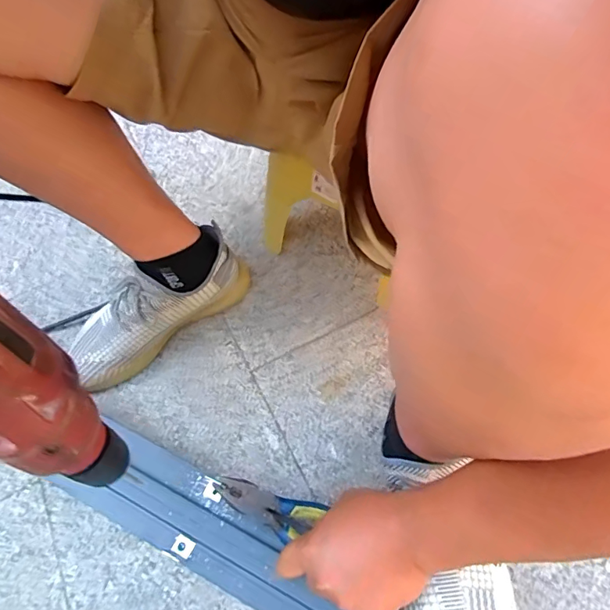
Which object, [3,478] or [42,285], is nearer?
[3,478]

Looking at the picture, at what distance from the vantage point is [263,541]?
1.553 ft

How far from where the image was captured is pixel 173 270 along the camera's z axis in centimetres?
56.7

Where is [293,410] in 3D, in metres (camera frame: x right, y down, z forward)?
(-0.015, 0.142, 0.611)

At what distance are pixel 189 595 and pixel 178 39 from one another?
56.6cm

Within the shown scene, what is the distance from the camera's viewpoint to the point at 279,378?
2.081 feet

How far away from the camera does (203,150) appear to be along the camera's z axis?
0.87 m

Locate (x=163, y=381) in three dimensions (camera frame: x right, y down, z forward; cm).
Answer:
(-20.2, 10.8, 64.2)

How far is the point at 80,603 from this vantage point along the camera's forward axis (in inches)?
20.30

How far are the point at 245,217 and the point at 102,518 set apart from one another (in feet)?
1.62

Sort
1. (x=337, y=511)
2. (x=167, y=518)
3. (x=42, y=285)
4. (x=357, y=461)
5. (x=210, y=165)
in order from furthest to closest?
1. (x=210, y=165)
2. (x=42, y=285)
3. (x=357, y=461)
4. (x=167, y=518)
5. (x=337, y=511)

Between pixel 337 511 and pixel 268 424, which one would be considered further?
pixel 268 424

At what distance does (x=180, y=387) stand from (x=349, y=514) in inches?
12.75

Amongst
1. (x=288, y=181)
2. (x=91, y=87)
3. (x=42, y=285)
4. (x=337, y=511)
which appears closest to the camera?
(x=91, y=87)

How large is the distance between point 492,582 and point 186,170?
77.2 centimetres

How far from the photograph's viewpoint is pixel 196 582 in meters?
0.52

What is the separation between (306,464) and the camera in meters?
0.58

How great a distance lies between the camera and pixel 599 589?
0.50 m

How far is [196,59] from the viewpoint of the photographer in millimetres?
375

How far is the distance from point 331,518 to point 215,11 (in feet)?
1.46

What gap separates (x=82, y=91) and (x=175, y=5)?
10.2 cm

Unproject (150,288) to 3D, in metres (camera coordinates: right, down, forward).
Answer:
(-0.197, -0.021, 0.577)

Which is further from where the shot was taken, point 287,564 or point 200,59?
point 287,564
